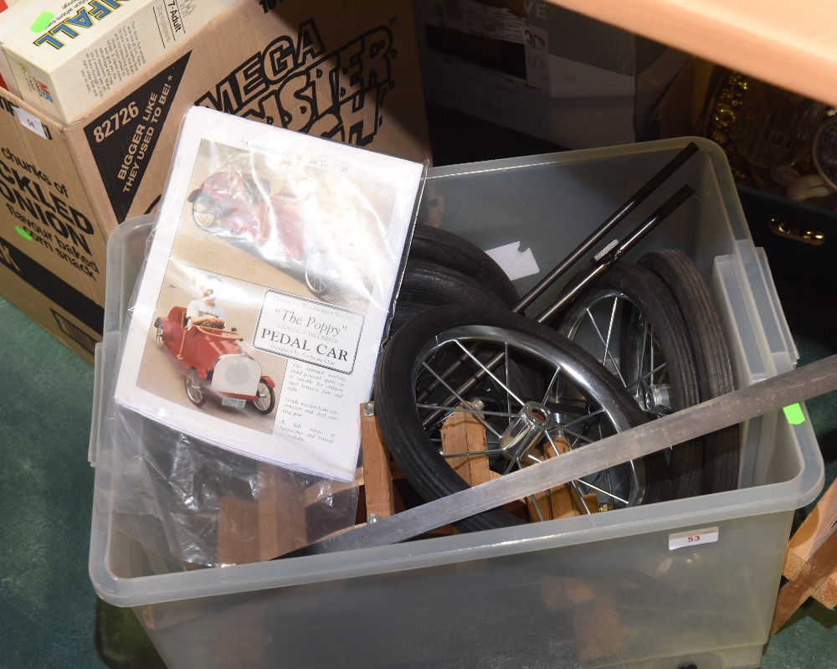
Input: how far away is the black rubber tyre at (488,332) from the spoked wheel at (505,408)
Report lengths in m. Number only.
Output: 0.13
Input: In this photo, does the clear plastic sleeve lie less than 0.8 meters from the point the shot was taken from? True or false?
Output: False
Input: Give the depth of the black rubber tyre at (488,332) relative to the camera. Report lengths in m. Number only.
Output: 1.35
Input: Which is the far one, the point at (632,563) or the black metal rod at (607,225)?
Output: black metal rod at (607,225)
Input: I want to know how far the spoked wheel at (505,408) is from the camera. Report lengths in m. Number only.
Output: 1.44
